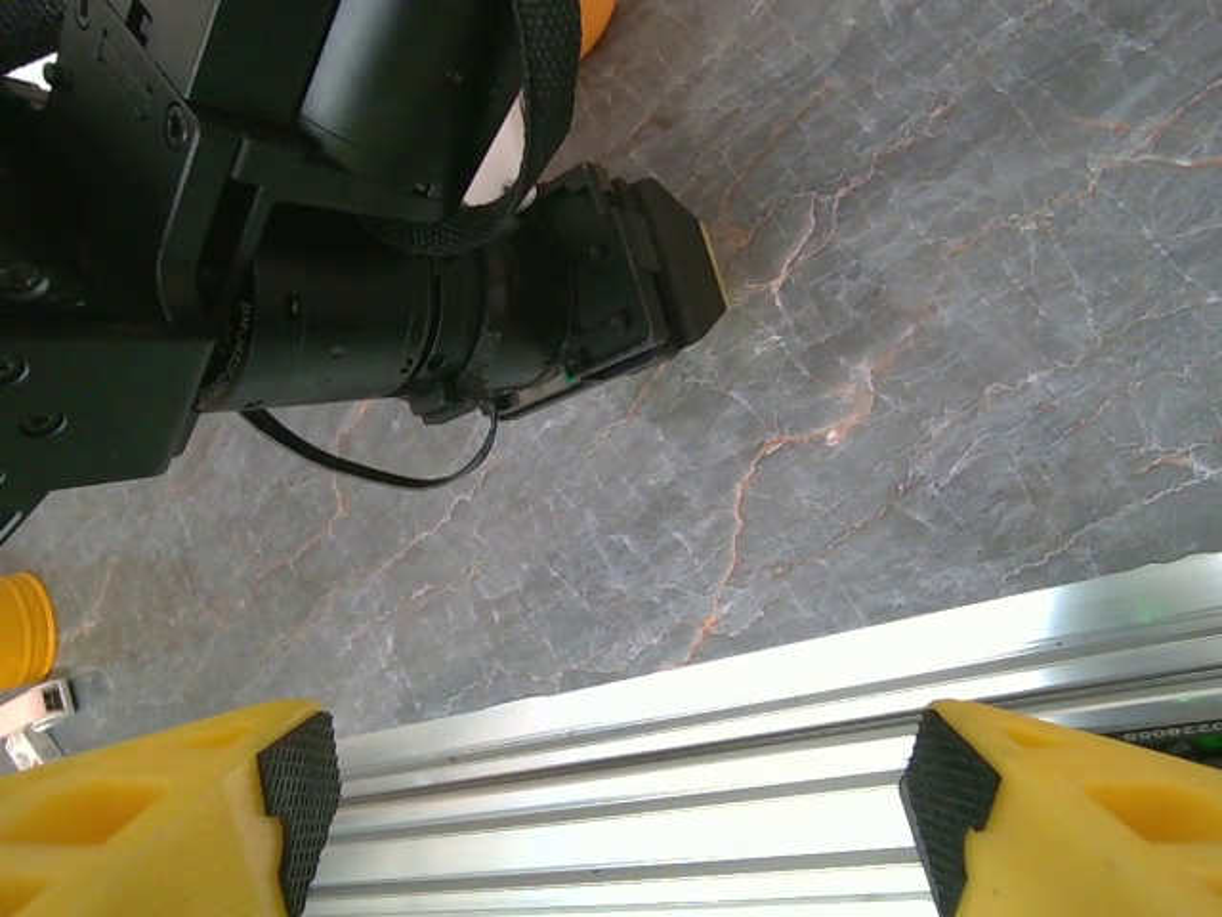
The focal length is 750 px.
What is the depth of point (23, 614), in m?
0.574
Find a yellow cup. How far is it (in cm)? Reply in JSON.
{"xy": [27, 616], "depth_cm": 57.5}
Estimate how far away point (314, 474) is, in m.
0.438
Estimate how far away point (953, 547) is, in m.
0.274
